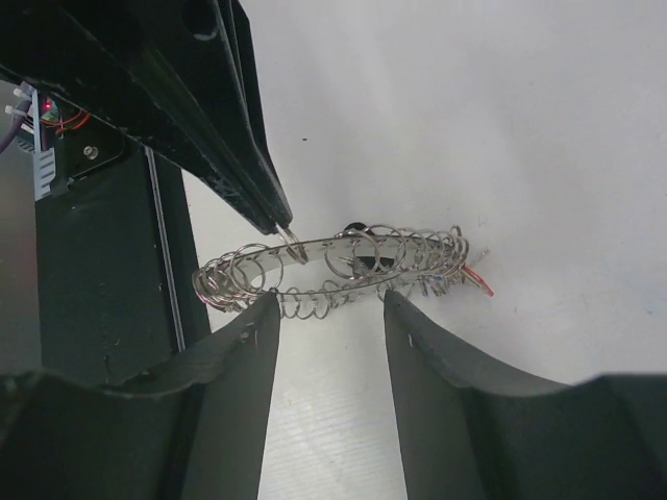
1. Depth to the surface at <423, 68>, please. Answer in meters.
0.338 m.
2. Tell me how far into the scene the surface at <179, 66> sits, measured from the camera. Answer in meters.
0.096 m.
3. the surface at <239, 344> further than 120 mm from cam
No.
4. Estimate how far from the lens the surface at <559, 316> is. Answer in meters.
0.266 m.
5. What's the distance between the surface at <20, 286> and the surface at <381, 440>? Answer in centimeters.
36.7 cm.
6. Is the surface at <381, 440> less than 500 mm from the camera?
Yes.
